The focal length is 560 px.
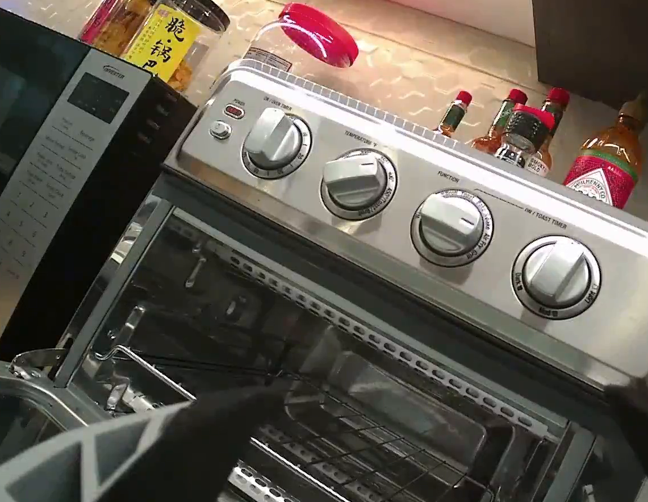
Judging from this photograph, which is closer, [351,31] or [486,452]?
[486,452]

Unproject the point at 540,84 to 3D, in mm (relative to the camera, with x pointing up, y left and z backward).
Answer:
(234, -294, -724)

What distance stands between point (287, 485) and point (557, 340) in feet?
0.770

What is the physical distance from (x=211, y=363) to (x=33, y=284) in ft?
0.515

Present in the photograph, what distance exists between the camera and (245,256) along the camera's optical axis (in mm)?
402

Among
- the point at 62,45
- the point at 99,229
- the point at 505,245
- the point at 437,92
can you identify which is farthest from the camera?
the point at 437,92

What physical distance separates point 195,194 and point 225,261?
0.056 meters

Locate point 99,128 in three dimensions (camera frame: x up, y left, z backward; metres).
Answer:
(0.097, 0.180, -0.459)

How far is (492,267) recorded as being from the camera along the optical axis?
0.314 meters

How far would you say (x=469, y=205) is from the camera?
329 mm

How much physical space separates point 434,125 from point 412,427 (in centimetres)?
52.9

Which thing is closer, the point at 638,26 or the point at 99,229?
the point at 99,229

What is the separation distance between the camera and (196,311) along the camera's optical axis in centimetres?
42.3

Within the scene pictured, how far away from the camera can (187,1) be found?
76.2cm

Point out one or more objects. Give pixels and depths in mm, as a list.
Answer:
- oven (388,454): 359 mm

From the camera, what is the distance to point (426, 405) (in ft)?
1.137

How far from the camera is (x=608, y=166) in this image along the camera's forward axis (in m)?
0.492

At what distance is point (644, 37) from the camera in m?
0.518
